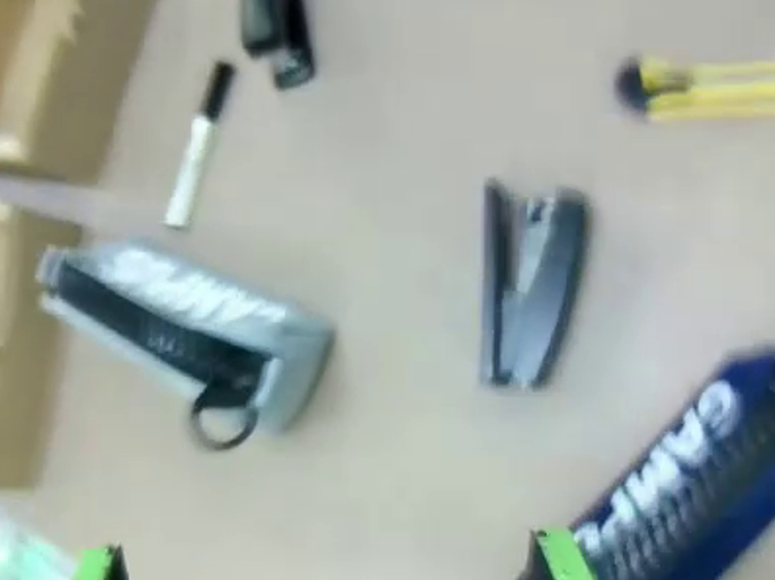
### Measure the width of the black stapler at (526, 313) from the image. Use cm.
~5.1 centimeters

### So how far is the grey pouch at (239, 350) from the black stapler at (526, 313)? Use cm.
~16.7 centimeters

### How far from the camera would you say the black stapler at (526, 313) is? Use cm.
~37.7 centimeters

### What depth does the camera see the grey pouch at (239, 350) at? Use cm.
~41.9 centimeters

